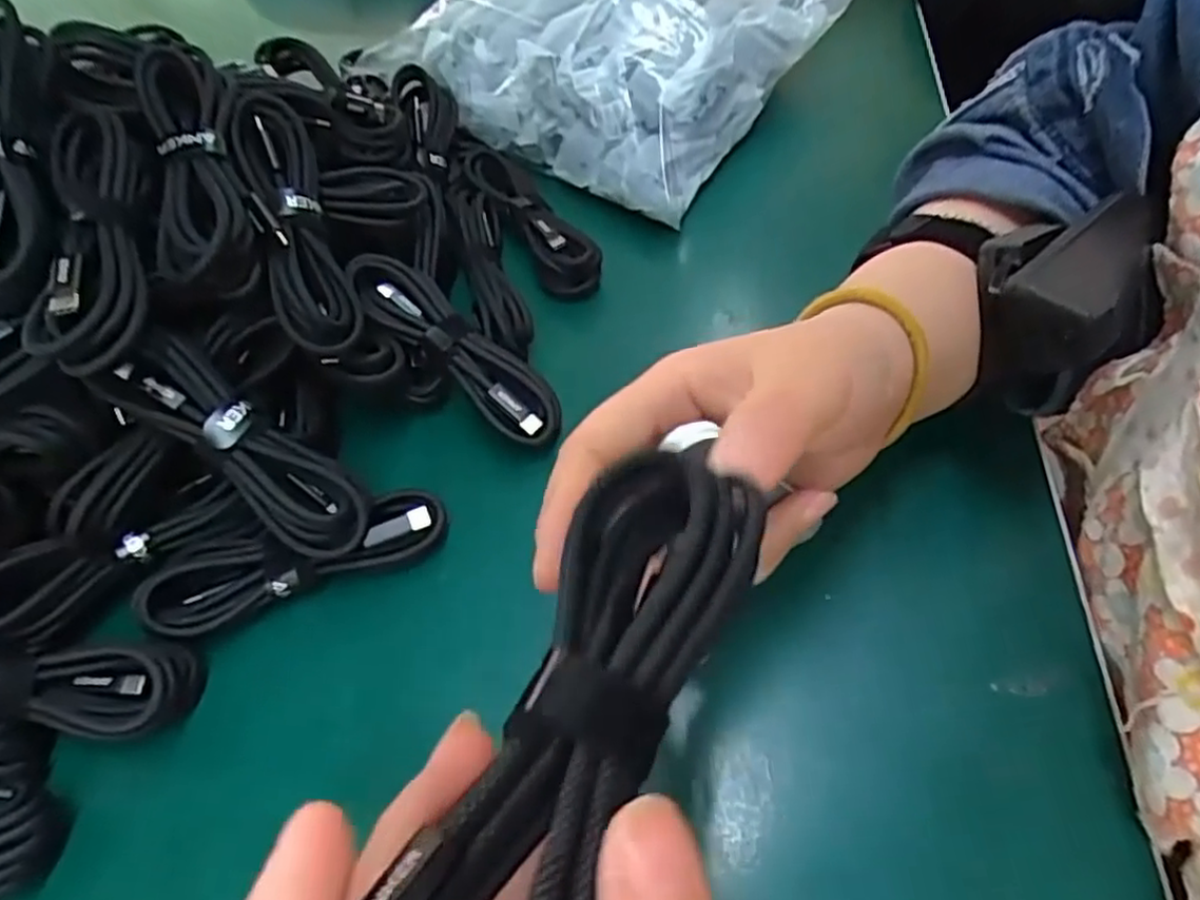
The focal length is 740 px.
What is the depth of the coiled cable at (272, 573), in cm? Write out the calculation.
Edge pixels: (137, 614), (442, 504)
True size ≈ 12.6 cm
Size in pixels = √((442 − 137)² + (614 − 504)²) = 324 px
Depth = focal length × true size ÷ size in pixels = 740 × 12.6 ÷ 324 = 28.8 cm
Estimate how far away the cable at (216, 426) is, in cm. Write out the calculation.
Edge pixels: (130, 355), (361, 541)
True size ≈ 10.9 cm
Size in pixels = √((361 − 130)² + (541 − 355)²) = 297 px
Depth = focal length × true size ÷ size in pixels = 740 × 10.9 ÷ 297 = 27.2 cm
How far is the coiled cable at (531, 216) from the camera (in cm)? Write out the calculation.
Edge pixels: (456, 148), (596, 290)
True size ≈ 10.7 cm
Size in pixels = √((596 − 456)² + (290 − 148)²) = 199 px
Depth = focal length × true size ÷ size in pixels = 740 × 10.7 ÷ 199 = 39.8 cm
